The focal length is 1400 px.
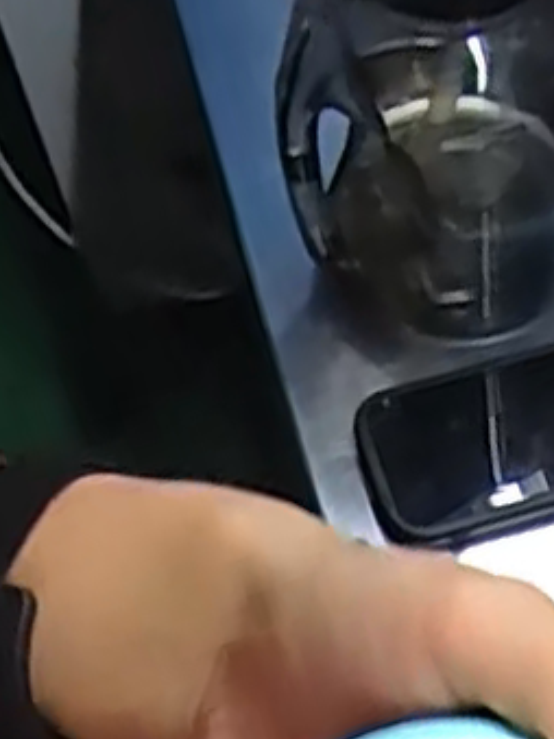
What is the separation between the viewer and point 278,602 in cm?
22.8

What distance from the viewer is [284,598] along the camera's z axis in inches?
8.96

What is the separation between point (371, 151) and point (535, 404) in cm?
15.1

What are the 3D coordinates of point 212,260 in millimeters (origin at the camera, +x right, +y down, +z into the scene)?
(-65, -112, 1492)

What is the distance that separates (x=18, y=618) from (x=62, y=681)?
0.047 ft

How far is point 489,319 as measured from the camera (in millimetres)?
619

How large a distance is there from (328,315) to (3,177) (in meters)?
0.961

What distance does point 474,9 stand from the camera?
1.682 ft

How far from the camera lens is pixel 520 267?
2.012 feet

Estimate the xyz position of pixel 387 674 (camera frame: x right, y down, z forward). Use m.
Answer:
(0.016, 0.045, 0.202)

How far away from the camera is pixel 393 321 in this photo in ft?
2.063

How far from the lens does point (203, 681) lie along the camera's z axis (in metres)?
0.246

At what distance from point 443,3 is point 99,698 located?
0.323 metres

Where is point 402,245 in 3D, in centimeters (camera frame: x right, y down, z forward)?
(5.5, -5.3, 61.0)

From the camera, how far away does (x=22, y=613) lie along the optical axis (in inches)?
10.43

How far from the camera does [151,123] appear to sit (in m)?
1.372

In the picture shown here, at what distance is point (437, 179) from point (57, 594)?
40.4cm

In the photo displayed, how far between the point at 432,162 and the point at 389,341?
0.081 metres
